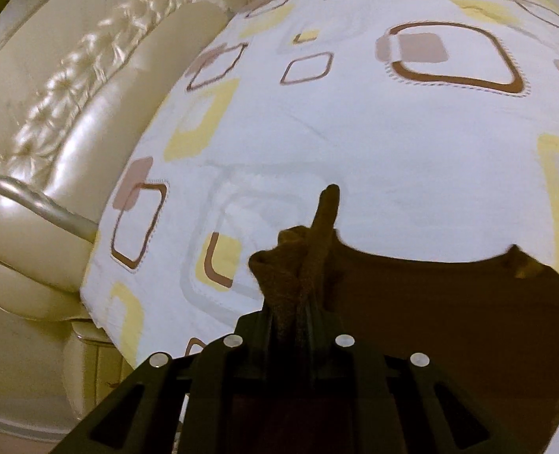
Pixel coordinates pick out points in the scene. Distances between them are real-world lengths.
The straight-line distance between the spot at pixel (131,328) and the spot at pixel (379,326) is 435 millimeters.
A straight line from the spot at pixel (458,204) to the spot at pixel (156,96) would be 965 millimeters long.
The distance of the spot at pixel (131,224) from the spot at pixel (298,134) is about 444 millimeters.
